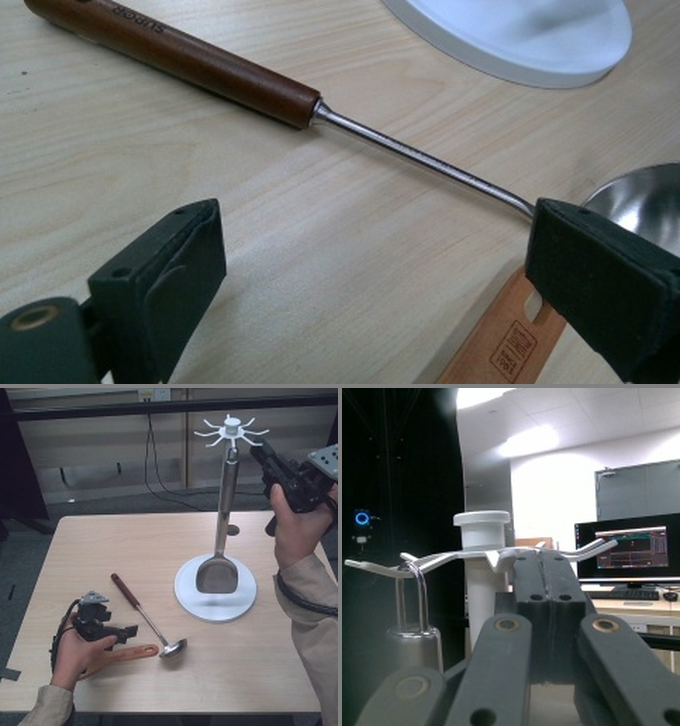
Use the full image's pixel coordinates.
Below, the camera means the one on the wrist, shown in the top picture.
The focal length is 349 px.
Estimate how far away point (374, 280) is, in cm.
13.3
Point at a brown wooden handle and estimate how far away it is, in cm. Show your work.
Pixel: (175, 56)
Edge pixels: (164, 70), (182, 30)
Apparent size = sqrt((182 - 164)^2 + (70 - 30)^2) = 44 px
Real size: about 1.8 cm
Distance = focal length * real size / apparent size = 349 * 1.8 / 44 = 14.3 cm
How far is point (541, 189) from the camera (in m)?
0.175
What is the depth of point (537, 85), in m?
0.210
